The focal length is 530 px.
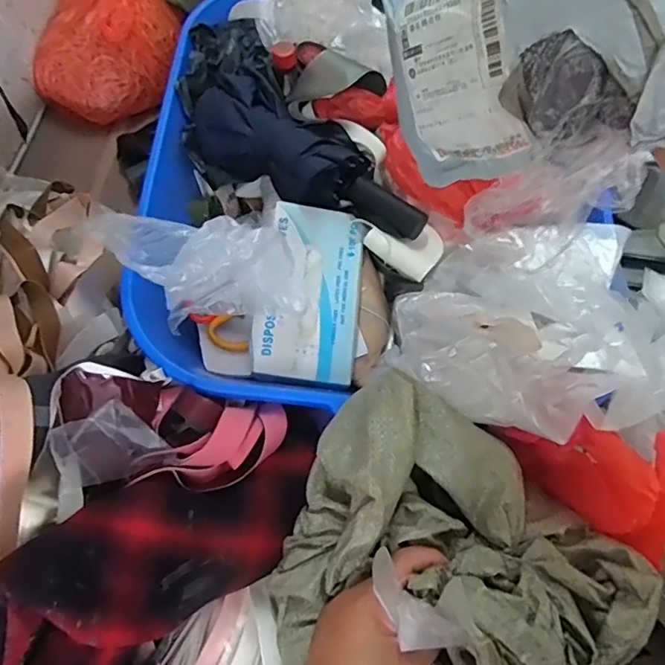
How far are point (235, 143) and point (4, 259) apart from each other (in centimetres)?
28.3

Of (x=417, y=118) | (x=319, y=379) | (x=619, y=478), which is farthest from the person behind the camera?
(x=319, y=379)

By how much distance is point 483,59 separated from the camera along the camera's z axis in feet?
0.990

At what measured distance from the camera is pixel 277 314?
0.551 metres

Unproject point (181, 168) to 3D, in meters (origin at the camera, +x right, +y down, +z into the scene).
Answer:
(-0.183, -0.200, 0.641)

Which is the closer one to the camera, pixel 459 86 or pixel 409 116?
pixel 459 86

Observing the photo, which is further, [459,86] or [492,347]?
[492,347]

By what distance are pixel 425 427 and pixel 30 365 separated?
1.180 feet

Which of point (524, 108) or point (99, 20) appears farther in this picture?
point (99, 20)

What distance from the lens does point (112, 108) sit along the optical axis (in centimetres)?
81.7

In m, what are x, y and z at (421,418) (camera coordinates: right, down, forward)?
(0.071, 0.068, 0.419)

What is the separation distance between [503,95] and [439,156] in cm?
7.3

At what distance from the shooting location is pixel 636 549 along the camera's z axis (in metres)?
0.441

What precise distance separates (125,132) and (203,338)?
0.444 meters

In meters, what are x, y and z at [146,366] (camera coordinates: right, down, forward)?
(-0.182, 0.033, 0.514)

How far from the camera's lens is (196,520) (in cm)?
42.4

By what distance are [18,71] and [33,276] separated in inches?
16.87

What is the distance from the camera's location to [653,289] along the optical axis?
20.54 inches

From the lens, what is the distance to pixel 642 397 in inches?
18.34

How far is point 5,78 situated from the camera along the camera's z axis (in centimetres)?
76.1

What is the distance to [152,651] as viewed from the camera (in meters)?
0.478

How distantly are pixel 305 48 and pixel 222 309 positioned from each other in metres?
0.400

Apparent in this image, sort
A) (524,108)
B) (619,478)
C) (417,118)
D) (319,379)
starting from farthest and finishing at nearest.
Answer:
(319,379), (619,478), (417,118), (524,108)
